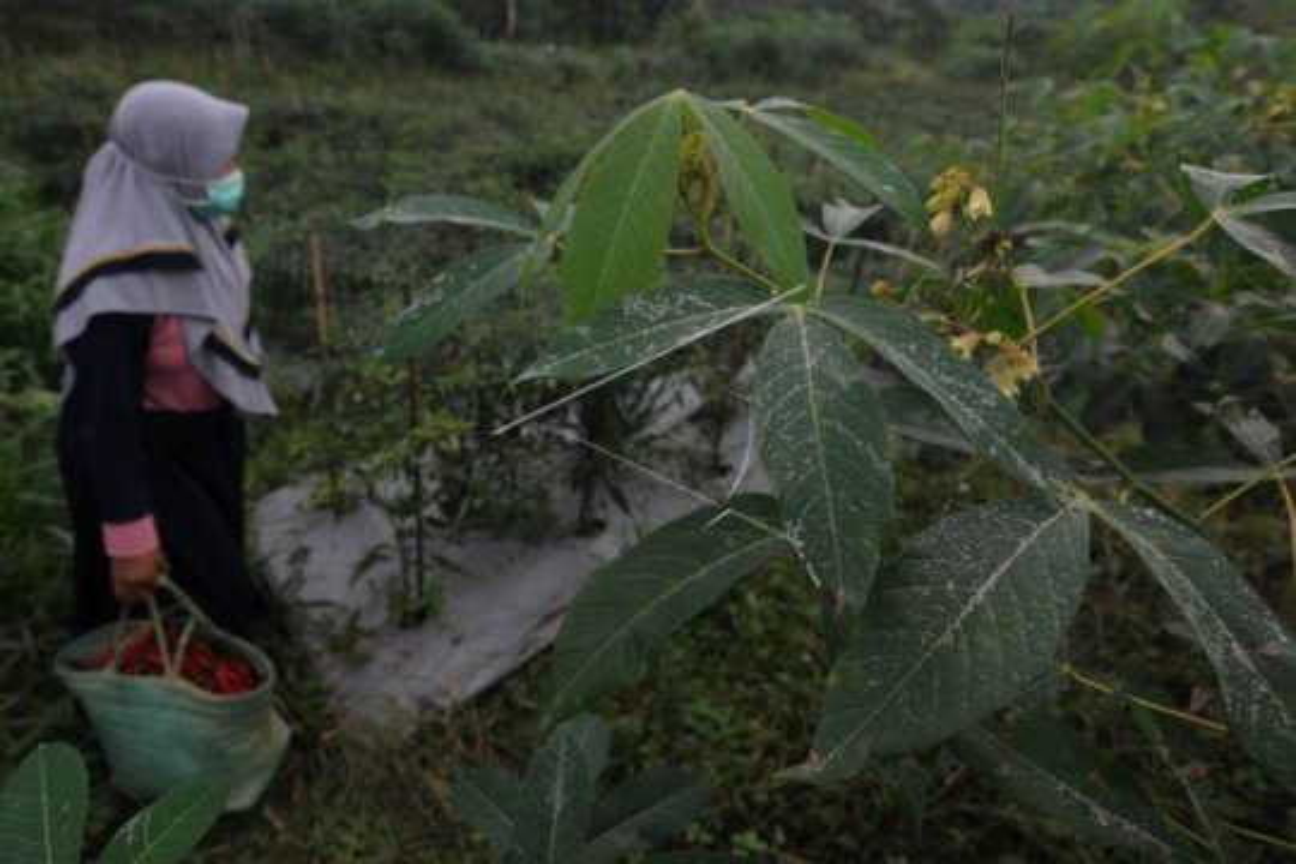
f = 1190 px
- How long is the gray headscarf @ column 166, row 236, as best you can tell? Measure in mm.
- Tip to tip, the gray headscarf @ column 166, row 236 measures about 578 millimetres.
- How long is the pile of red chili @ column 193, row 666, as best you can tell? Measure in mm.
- Tip to tip, the pile of red chili @ column 193, row 666 measures about 300 millimetres.
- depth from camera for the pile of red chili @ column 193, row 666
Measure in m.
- The z-distance from the camera to the pile of red chili @ column 193, row 666 is 2.064 metres.
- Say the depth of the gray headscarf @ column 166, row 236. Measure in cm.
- Relative to the camera, the gray headscarf @ column 166, row 236 sits at a depth of 200.5 centimetres.
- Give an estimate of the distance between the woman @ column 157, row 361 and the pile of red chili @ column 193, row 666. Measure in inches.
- The distance separating the woman @ column 157, row 361 and the pile of red chili @ column 193, row 666 is roughly 21.0 inches.
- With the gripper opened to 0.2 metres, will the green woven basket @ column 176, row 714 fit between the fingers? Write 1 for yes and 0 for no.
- 0
